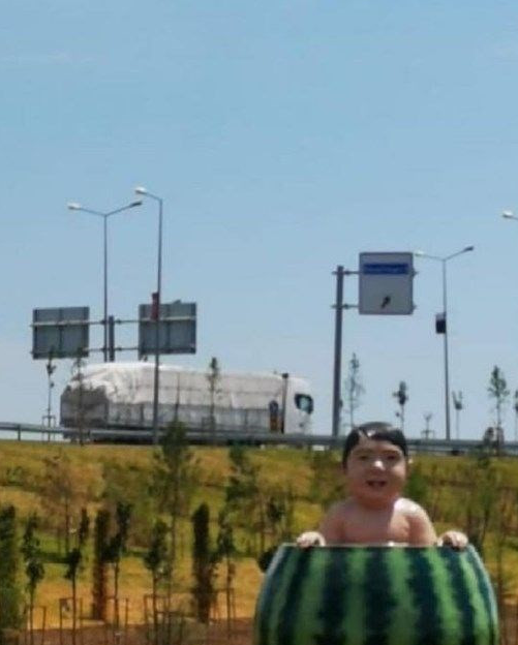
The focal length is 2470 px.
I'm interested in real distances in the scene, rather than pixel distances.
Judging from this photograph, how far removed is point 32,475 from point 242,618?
52.6 feet

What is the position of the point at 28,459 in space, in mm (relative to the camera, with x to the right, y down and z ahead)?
(-5245, 3120, 56398)

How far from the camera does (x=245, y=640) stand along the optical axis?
3162cm

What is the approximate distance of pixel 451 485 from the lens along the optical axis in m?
53.2

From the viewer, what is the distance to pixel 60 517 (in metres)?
48.5

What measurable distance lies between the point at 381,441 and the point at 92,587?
79.9 feet

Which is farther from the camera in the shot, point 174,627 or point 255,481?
point 255,481

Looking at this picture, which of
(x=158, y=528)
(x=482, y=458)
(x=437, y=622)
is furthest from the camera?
(x=482, y=458)

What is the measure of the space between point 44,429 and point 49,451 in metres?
11.4

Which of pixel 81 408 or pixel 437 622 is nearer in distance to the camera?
pixel 437 622

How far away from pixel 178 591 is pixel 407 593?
81.3 feet

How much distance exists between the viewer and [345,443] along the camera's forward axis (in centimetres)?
1532

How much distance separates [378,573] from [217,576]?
25960 mm

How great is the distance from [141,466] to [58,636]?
22.4m

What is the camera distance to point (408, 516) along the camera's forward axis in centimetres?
1486

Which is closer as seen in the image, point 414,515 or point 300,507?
point 414,515

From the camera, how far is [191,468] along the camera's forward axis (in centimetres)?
4744

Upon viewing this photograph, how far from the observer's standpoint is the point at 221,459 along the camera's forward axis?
61.9 meters

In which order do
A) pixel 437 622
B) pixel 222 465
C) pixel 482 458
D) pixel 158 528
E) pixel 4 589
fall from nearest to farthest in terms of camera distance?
pixel 437 622, pixel 4 589, pixel 158 528, pixel 482 458, pixel 222 465

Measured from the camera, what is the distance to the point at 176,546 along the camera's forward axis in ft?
138

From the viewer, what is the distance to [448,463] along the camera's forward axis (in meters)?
60.8

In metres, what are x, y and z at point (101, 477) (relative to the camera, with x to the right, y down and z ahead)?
(-3.40, 3.34, 53.53)

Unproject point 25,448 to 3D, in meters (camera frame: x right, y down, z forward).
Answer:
(-5.54, 2.98, 58.76)
